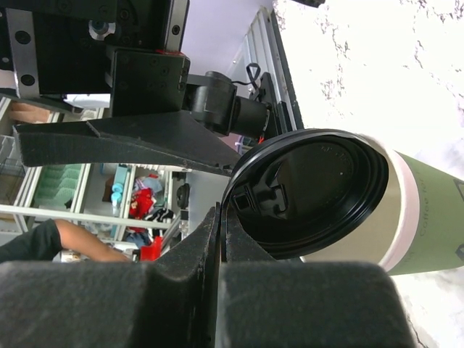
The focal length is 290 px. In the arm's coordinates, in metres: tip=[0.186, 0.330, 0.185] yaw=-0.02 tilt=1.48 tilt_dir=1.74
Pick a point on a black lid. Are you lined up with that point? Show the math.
Black lid: at (305, 186)
Where the gripper would land if lowered vertically: (326, 229)
Error right in the picture ≈ 0.014 m, after correcting for the viewing angle (in raw pixels, the point is left of the landing spot)
Error up in the picture ≈ 0.018 m
Picture right, in the arm's axes = (cos(yaw), sin(yaw)) = (cos(-0.02), sin(-0.02)) = (1.000, -0.020)
Picture up, in the arm's axes = (-sin(yaw), cos(yaw)) = (0.020, 1.000)
Move = error right · picture right + error up · picture up = 0.014 · (1.000, -0.020) + 0.018 · (0.020, 1.000) = (0.014, 0.018) m
Target = tip + move = (0.186, 0.330) + (0.014, 0.018) = (0.200, 0.348) m
Distance to move = √(0.014² + 0.018²) = 0.023 m
Lined up (within 0.02 m)? 0.023 ≥ 0.02, so no
